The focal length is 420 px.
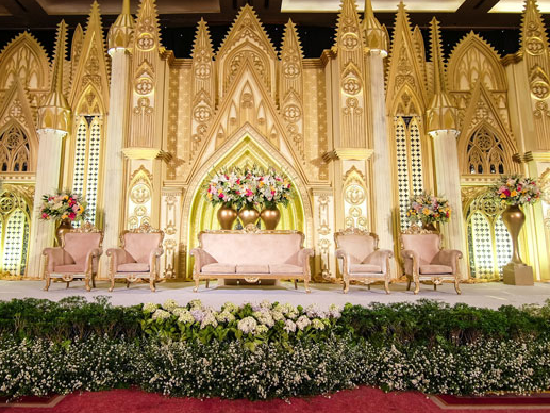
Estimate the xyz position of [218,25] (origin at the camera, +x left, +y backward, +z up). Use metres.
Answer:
(1.34, -9.68, 4.31)

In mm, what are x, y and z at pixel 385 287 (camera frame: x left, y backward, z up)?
(-1531, -6068, -1120)

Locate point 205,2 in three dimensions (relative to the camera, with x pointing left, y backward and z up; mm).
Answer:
(1535, -8985, 4517)

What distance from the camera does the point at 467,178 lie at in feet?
27.3

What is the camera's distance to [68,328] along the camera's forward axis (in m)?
3.26

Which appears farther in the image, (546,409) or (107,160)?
(107,160)

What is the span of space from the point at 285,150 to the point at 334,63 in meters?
1.94

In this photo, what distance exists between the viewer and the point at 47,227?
7.40 m

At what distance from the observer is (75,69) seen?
316 inches

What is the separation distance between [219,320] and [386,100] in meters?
6.29

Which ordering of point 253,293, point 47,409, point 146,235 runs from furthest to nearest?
point 146,235, point 253,293, point 47,409

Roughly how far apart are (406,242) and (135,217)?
15.0 feet

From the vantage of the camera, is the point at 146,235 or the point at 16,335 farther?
the point at 146,235

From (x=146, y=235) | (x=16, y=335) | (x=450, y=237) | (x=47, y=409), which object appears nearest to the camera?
(x=47, y=409)

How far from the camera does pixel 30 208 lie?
7.85m

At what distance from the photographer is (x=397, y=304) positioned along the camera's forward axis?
12.2ft

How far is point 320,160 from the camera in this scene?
8.06m

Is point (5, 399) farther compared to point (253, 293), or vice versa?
point (253, 293)

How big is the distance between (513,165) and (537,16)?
9.98 feet

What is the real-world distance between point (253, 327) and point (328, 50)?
6235 mm

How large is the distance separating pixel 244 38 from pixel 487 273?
6.44 m

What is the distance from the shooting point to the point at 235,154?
7.98 meters

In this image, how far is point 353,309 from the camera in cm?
363
